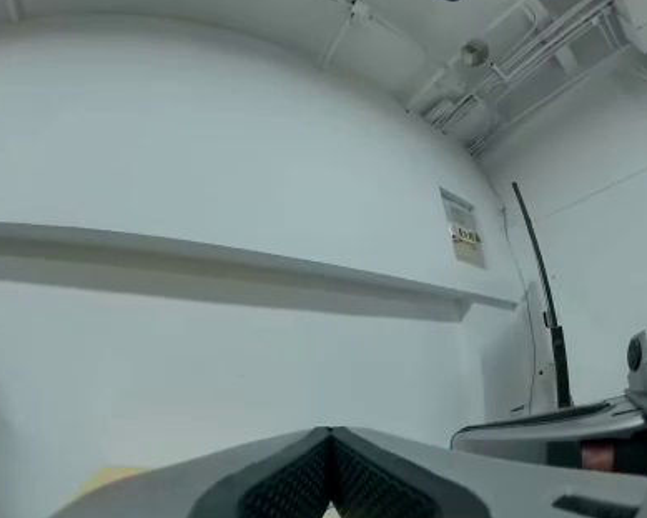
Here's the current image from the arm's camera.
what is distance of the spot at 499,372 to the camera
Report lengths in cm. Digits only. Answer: 137.9
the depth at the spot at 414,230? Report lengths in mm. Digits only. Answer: 1350
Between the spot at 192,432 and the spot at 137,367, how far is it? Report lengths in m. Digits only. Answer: 0.285
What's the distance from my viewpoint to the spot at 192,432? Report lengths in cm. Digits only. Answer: 65.5
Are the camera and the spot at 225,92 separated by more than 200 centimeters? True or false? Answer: False
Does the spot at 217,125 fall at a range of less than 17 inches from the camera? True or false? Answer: False
